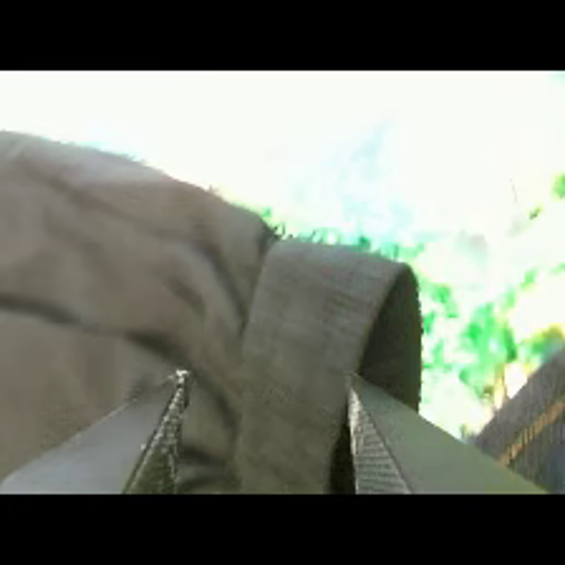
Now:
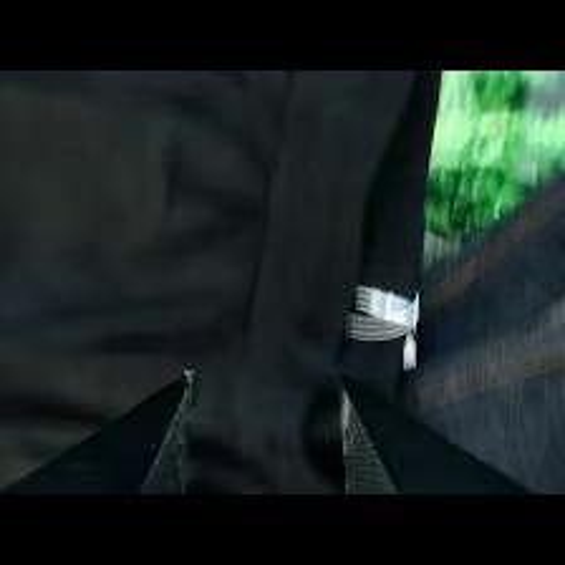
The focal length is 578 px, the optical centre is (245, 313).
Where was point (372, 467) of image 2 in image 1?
on the gripper
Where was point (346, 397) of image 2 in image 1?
on the gripper
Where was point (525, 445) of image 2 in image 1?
out of view
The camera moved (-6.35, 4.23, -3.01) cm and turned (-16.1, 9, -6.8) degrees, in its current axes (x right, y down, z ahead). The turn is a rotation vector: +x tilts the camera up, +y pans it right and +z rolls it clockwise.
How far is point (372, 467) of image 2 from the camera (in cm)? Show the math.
In image 1: it moves with the camera, so can't triangulate
Estimated depth ≈ 13.3 cm
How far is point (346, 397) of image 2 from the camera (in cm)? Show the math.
In image 1: it moves with the camera, so can't triangulate
Estimated depth ≈ 15.0 cm
